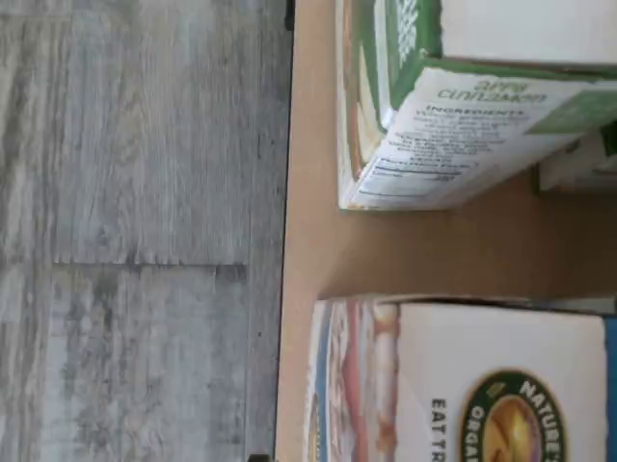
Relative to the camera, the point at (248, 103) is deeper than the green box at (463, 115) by 25.8 centimeters.
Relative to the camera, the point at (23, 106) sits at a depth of 41.0 centimeters.
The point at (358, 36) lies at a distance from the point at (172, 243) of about 23.3 centimeters.
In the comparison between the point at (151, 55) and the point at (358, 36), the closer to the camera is the point at (358, 36).
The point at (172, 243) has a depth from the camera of 39.8 centimeters.
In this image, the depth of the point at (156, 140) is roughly 40.7 centimeters.
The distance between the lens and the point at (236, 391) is 38.7 centimeters.
